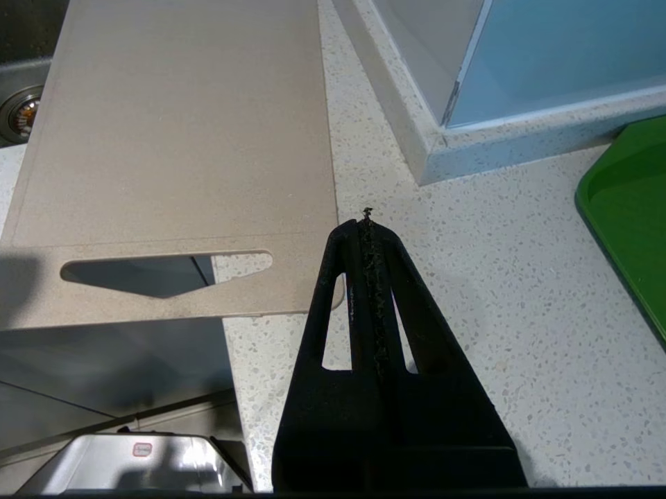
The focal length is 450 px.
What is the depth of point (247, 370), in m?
0.30
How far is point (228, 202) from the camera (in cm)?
35.4
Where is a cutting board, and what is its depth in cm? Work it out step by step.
Pixel: (177, 160)
Edges: (22, 164), (331, 164)
Apparent size = 331 - 22 = 309 px
Physical size ~ 25.6 cm
Depth = focal length * physical size / apparent size = 450 * 25.6 / 309 = 37.3 cm
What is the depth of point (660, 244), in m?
0.34
